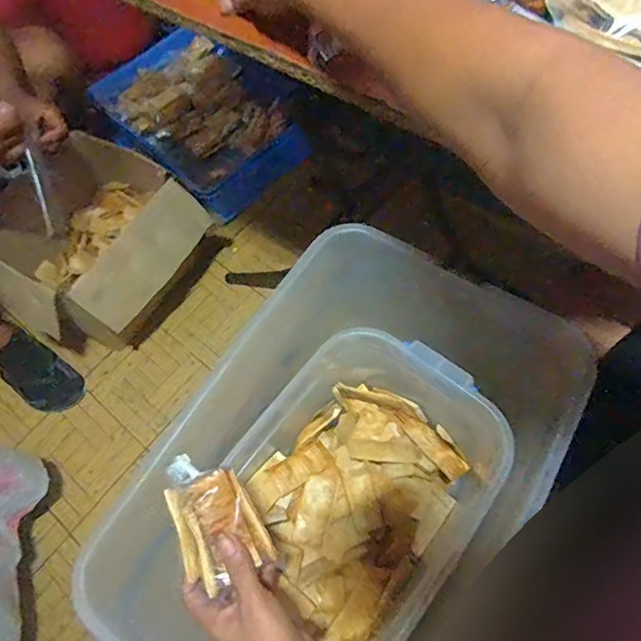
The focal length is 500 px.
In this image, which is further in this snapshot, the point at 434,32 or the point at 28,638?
the point at 28,638

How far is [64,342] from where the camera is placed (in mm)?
1121

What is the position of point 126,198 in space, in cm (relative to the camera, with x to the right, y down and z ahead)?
(-44.9, -28.2, 116.1)

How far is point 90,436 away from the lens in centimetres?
105.3

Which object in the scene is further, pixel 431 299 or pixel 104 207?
pixel 104 207

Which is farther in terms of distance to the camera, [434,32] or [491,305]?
[491,305]

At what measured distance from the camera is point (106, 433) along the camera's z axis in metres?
1.056

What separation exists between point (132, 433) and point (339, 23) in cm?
92.4

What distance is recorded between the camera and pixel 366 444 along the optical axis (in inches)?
25.69

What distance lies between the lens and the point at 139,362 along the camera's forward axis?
1.126m

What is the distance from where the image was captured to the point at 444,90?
0.299 m

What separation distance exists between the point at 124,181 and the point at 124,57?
49.0cm

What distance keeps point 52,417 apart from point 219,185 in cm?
66.5

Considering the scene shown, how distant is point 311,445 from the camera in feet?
2.082

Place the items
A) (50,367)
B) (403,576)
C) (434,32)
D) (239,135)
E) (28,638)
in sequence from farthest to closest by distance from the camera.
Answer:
(239,135), (50,367), (28,638), (403,576), (434,32)

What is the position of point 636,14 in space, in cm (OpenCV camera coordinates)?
(23.7, -22.9, 37.7)

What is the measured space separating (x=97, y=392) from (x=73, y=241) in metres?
0.351

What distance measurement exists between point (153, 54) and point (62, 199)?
0.514m

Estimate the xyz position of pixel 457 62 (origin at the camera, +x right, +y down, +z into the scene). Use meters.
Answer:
(0.080, -0.150, 0.293)

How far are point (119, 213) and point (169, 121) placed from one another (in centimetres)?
34.9

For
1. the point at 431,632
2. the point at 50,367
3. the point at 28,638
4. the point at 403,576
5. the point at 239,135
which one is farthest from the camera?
the point at 239,135

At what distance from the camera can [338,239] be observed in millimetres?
585

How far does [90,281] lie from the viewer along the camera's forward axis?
35.18 inches
